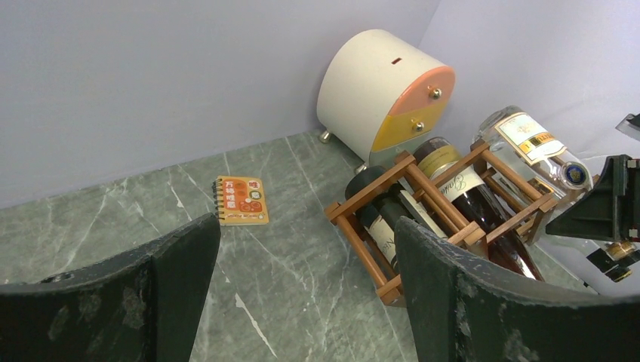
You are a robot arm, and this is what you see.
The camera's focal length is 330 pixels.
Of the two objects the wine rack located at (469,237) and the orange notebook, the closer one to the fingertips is the wine rack.
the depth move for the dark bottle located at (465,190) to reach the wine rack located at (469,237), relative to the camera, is closer
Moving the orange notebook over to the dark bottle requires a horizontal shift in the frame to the right.
